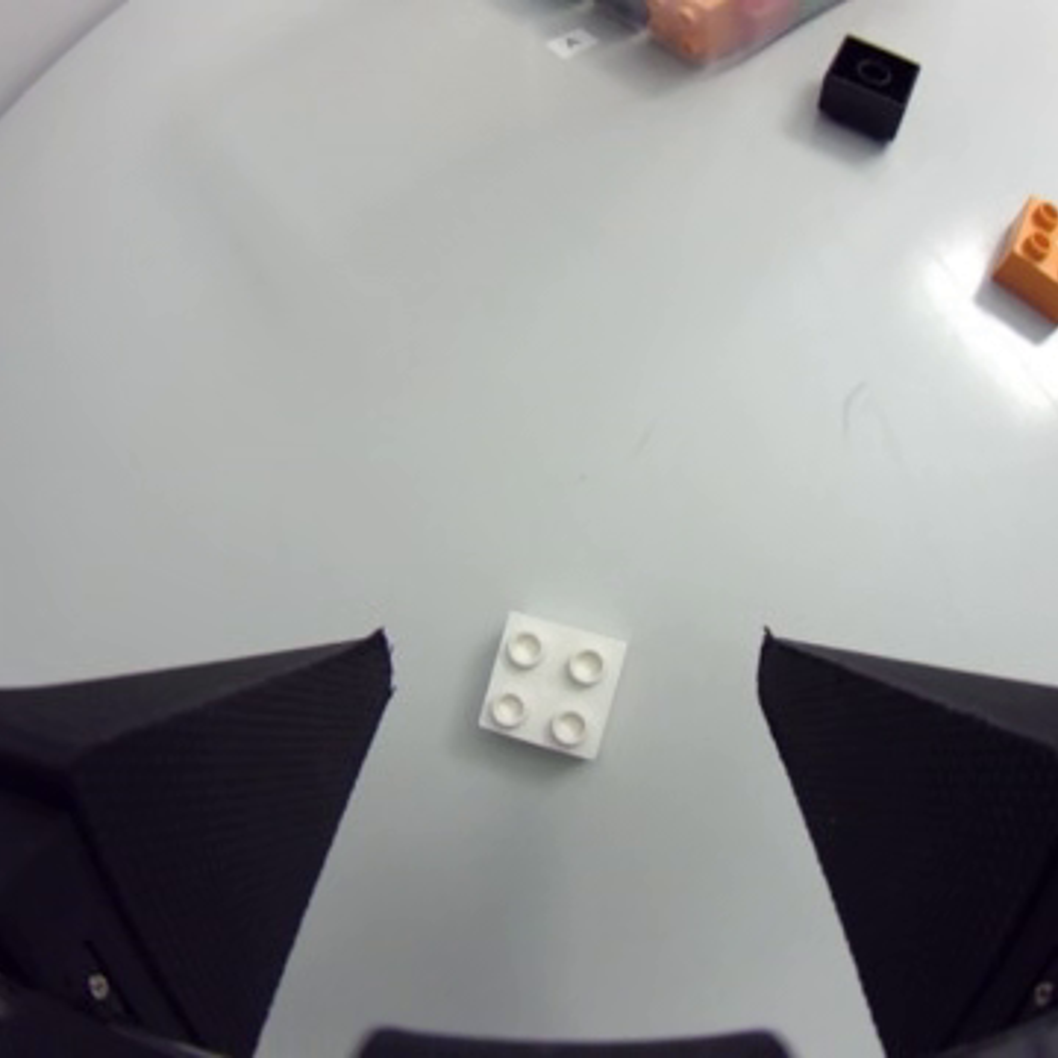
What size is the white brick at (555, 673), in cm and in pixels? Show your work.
Actual span ≈ 3.2 cm
Opposite edges: (535, 746), (569, 627)
Apparent span = sqrt((569 - 535)^2 + (746 - 627)^2) = 124 px
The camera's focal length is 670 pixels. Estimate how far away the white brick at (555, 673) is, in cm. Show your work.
Distance from the camera = focal length * actual span / apparent span = 670 * 3.2 / 124 = 17.3 cm
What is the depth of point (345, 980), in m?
0.164
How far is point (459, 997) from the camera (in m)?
0.160
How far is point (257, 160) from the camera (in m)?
0.247
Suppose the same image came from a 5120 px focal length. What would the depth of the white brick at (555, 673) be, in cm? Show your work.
Distance from the camera = focal length * actual span / apparent span = 5120 * 3.2 / 124 = 132.1 cm
